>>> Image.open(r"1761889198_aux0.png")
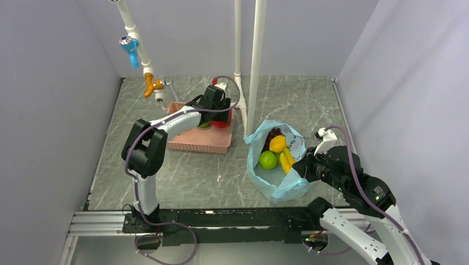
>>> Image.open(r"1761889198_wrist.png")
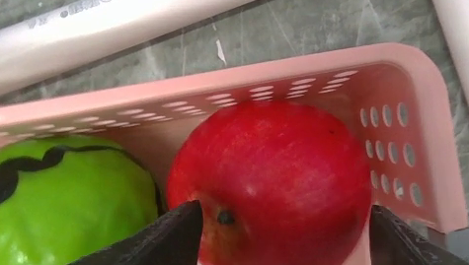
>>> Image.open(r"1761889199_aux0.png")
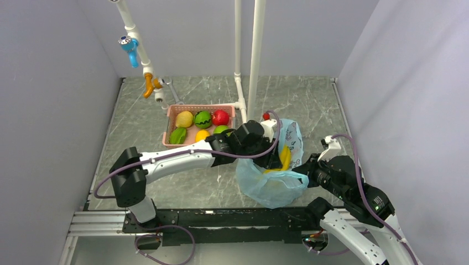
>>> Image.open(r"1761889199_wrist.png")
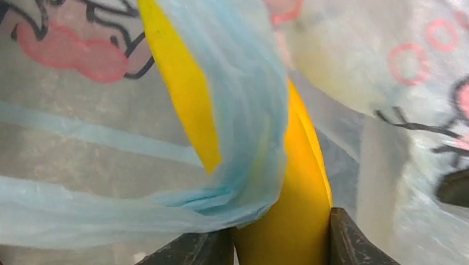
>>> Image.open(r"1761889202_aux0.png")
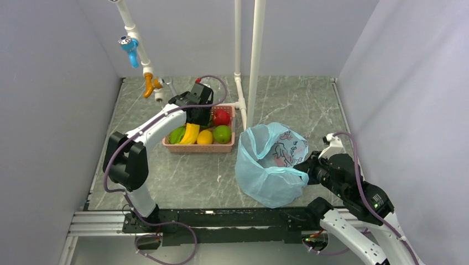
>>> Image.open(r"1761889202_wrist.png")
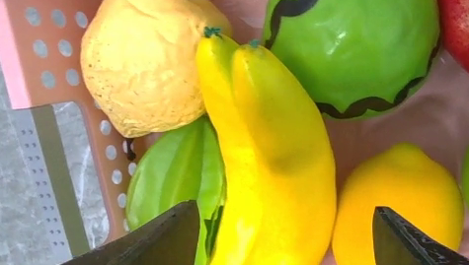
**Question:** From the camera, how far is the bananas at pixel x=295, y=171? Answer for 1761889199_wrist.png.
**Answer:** 12.0cm.

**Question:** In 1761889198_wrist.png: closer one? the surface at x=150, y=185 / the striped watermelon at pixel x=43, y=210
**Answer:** The striped watermelon at pixel x=43, y=210.

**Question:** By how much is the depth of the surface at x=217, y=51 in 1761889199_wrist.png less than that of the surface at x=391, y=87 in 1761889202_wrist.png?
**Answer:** 5.4cm.

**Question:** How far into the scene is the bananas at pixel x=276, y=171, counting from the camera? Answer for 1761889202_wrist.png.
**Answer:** 18.7cm.

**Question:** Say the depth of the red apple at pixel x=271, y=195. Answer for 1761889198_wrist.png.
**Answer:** 13.9cm.

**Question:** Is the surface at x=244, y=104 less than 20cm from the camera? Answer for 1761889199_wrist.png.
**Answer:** Yes.

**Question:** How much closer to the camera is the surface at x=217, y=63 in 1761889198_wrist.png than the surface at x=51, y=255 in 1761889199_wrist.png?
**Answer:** 6.5cm.

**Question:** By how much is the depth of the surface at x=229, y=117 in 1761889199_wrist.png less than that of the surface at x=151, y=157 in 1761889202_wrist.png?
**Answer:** 13.3cm.

